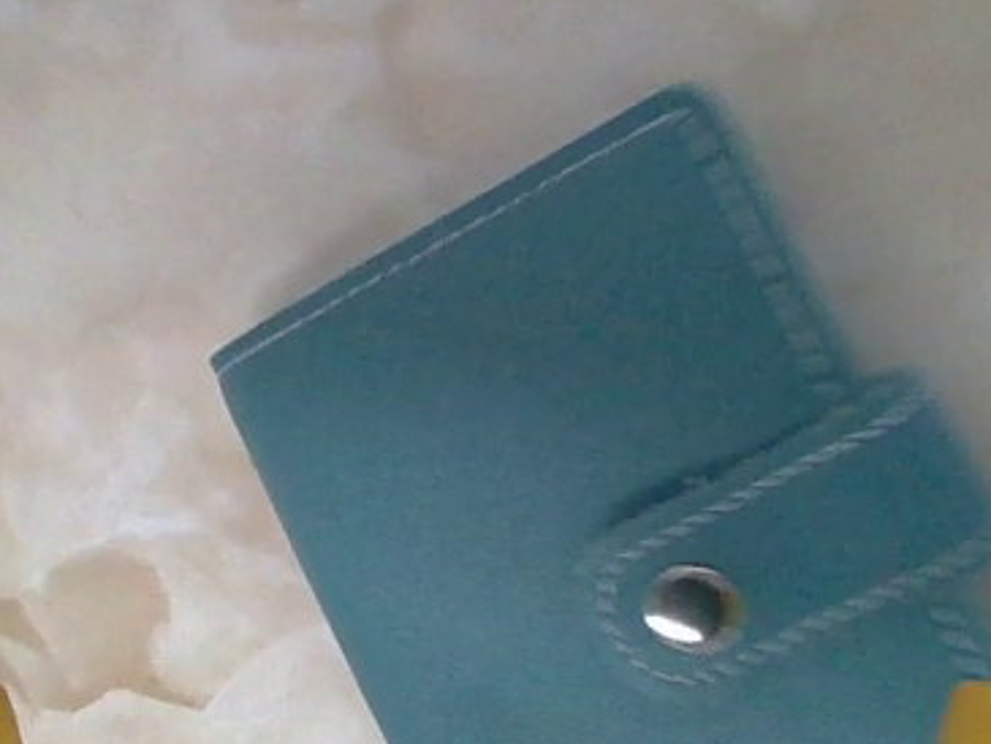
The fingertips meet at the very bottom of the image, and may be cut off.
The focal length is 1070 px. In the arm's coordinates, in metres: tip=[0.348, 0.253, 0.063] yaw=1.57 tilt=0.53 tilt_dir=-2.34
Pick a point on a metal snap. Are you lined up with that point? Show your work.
Metal snap: pixel (690, 606)
Spot straight below the gripper: (593, 612)
Offset right in the picture ≈ 0.012 m
Offset up in the picture ≈ 0.002 m
Picture right, in the arm's axes = (cos(yaw), sin(yaw)) = (cos(1.57), sin(1.57)) = (0.001, 1.000)
Picture up, in the arm's axes = (-sin(yaw), cos(yaw)) = (-1.000, 0.001)
Move = offset right × picture right + offset up × picture up = 0.012 × (0.001, 1.000) + 0.002 × (-1.000, 0.001) = (-0.002, 0.012) m
Target = tip + move = (0.348, 0.253) + (-0.002, 0.012) = (0.346, 0.265) m
Distance to move = √((-0.002)² + 0.012²) = 0.012 m
Lined up (within 0.02 m)? 0.012 < 0.02, so yes
